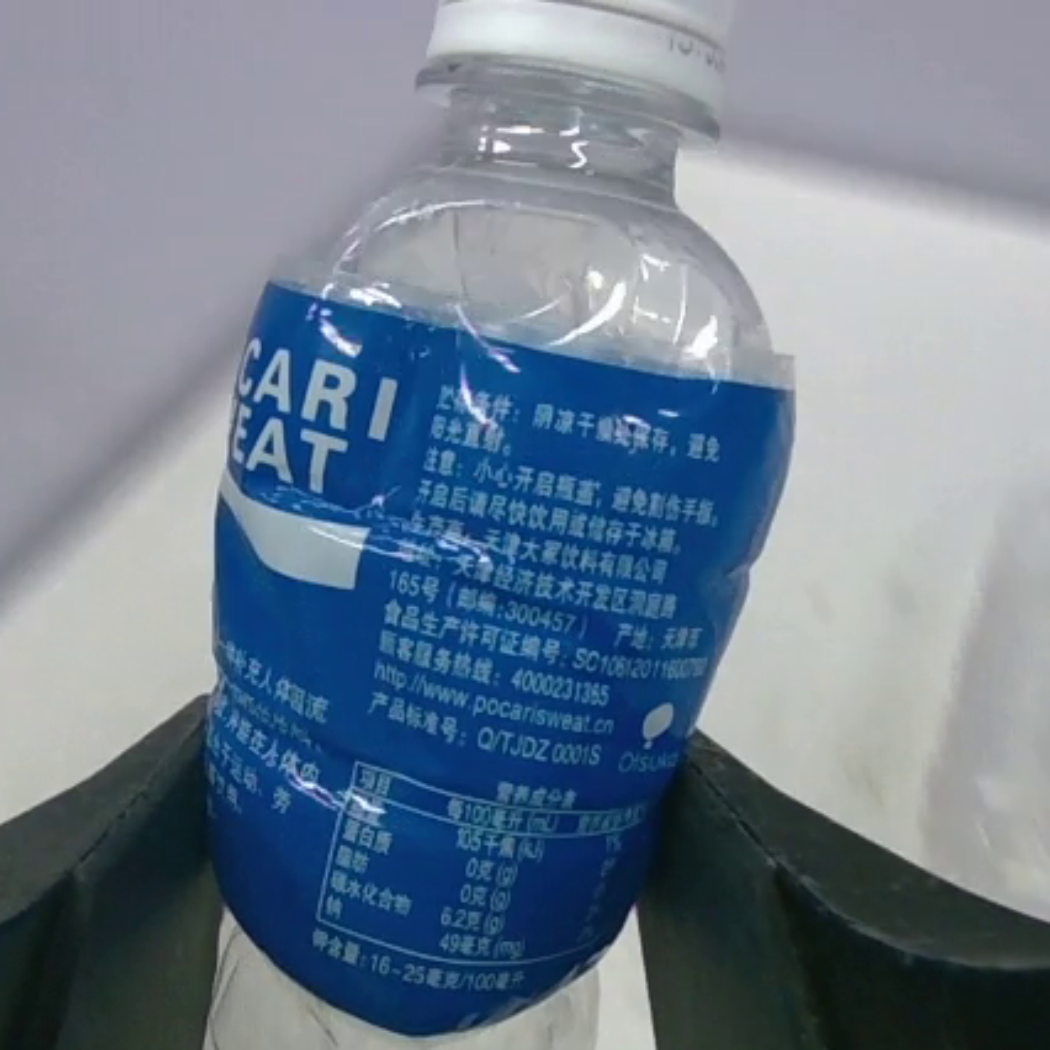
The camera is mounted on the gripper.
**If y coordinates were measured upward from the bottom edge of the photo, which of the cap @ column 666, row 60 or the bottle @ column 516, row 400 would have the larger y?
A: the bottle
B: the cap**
B

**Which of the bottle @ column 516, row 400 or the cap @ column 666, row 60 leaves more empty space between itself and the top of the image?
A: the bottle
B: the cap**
A

